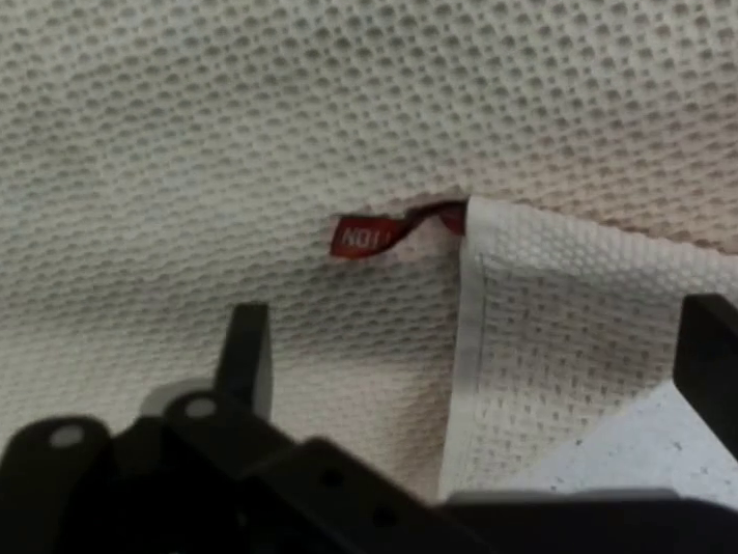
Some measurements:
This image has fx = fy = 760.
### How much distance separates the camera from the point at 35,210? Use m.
0.223 m

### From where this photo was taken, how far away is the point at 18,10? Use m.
0.188 m

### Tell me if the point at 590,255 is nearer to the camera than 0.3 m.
yes

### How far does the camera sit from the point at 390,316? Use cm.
22.9 cm

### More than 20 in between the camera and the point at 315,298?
no

